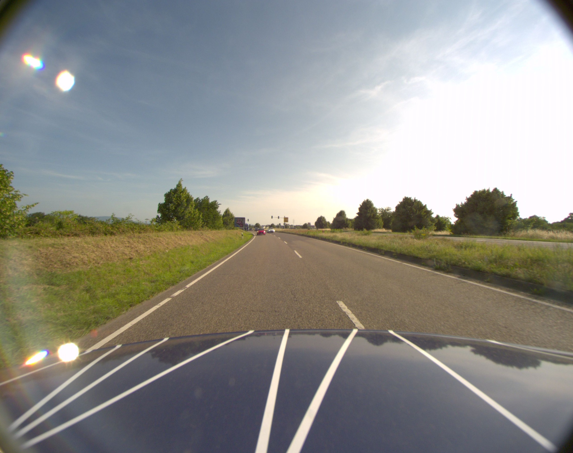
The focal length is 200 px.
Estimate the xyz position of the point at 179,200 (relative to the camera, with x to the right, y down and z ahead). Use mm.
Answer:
(-10146, -2610, 18913)

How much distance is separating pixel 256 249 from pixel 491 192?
102ft

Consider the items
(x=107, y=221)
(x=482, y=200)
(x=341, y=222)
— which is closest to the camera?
(x=107, y=221)

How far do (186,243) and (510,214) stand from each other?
36.8 meters

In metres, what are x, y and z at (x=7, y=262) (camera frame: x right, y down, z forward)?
(-5.54, 0.66, 3.98)

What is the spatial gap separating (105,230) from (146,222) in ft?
8.86

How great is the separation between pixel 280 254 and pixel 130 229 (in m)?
8.62

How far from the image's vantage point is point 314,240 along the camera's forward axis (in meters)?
23.1

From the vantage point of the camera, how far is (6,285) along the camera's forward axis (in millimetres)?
3617

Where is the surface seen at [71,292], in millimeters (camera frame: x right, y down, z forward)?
(-4548, 1338, 4242)

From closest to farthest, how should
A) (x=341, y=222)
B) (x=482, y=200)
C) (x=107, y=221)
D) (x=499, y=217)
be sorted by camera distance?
1. (x=107, y=221)
2. (x=499, y=217)
3. (x=482, y=200)
4. (x=341, y=222)

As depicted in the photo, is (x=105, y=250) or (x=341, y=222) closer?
(x=105, y=250)

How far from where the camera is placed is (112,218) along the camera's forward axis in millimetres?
10358

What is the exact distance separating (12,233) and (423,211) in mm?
49480

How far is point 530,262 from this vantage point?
5.48 meters

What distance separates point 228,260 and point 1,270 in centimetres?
723

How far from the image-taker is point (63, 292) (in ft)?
13.6

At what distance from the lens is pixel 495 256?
6.42m

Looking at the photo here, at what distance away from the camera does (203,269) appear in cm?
805

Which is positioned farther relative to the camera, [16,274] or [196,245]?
[196,245]

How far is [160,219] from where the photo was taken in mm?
19522

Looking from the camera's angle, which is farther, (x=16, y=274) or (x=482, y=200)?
(x=482, y=200)

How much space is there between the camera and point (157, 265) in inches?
288
